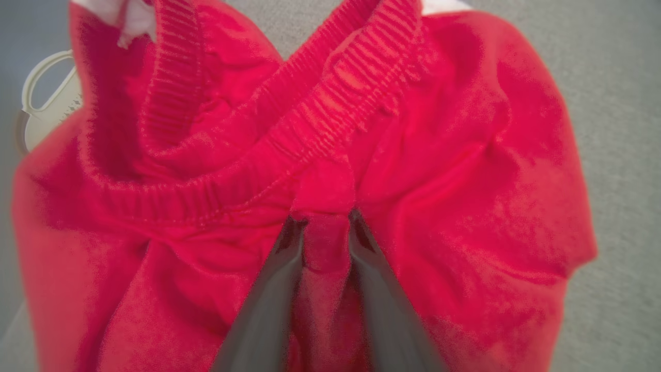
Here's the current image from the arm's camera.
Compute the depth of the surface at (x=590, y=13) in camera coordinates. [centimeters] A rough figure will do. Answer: Roughly 10 cm from the viewpoint.
